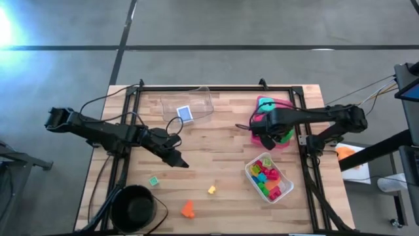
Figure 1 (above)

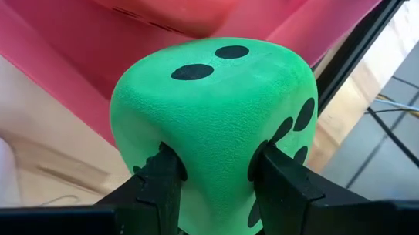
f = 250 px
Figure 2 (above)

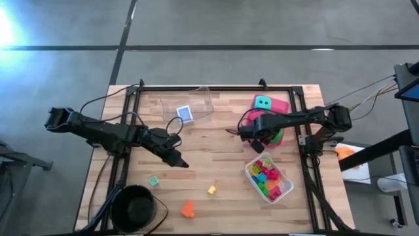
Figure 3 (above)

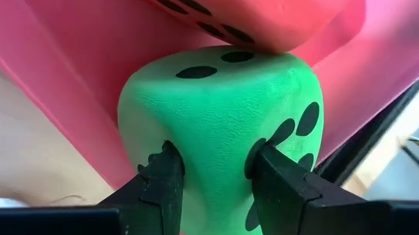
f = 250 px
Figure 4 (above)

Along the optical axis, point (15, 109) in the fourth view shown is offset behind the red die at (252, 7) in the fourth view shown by 5.2cm.
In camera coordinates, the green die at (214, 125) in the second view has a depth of 8.2cm.
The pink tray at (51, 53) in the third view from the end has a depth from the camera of 17.4cm.
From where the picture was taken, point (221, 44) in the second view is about 12.2cm away.
